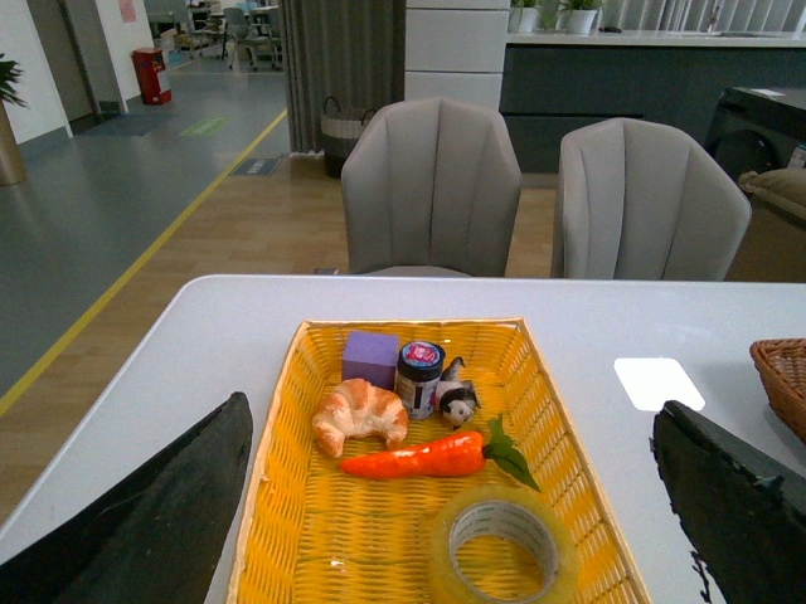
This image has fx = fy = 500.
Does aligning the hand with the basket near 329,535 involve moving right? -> Nope
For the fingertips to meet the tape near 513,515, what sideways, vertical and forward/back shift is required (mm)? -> 83 millimetres right, 283 millimetres down and 193 millimetres forward
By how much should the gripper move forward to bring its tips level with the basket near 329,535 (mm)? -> Approx. 194 millimetres
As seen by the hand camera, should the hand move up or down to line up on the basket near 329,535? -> Down
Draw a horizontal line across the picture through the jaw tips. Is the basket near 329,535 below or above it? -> Below
